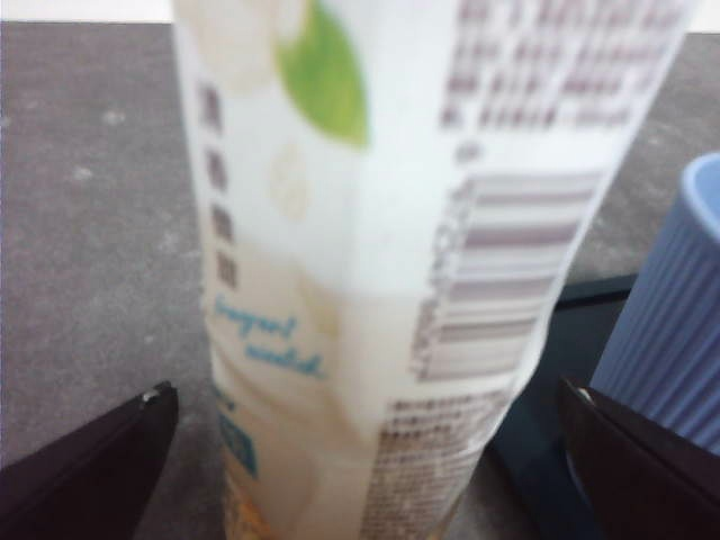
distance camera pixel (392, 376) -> 0.070 meters
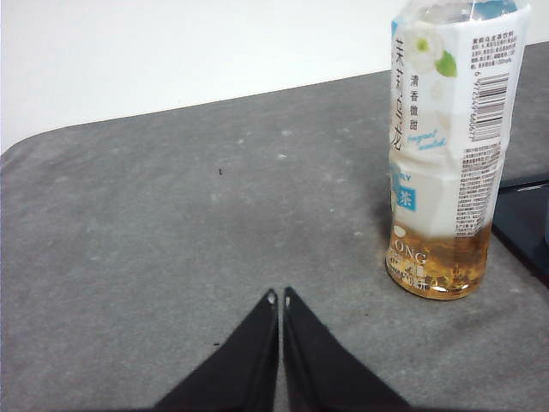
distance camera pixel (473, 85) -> 0.187 meters
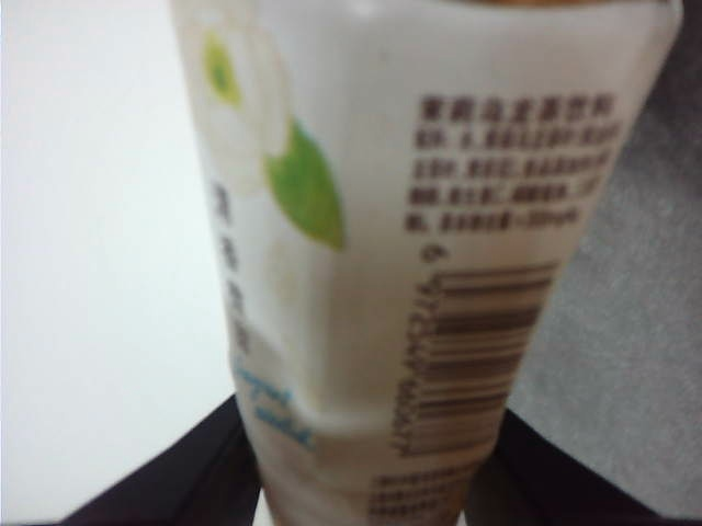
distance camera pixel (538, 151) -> 0.051 meters
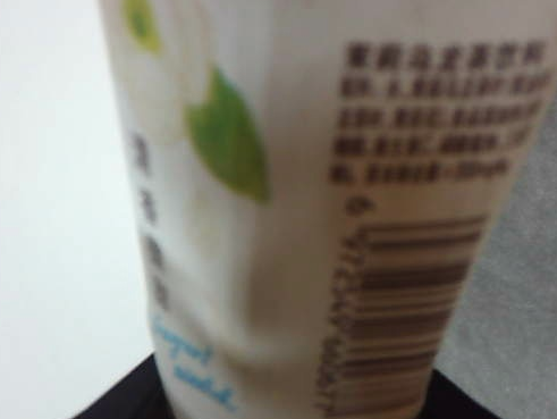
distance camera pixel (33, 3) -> 0.451 meters
